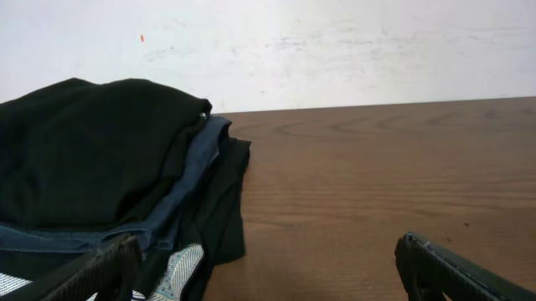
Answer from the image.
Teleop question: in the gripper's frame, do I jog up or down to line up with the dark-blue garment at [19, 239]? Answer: Down
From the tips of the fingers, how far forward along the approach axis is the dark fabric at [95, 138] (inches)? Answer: 6.6 inches
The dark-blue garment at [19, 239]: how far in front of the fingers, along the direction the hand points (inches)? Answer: 3.6 inches
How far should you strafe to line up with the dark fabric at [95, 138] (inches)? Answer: Left by 6.6 inches
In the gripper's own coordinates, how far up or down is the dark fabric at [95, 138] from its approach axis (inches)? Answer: Down by 1.2 inches
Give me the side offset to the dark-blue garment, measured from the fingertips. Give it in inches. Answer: Left by 7.9 inches
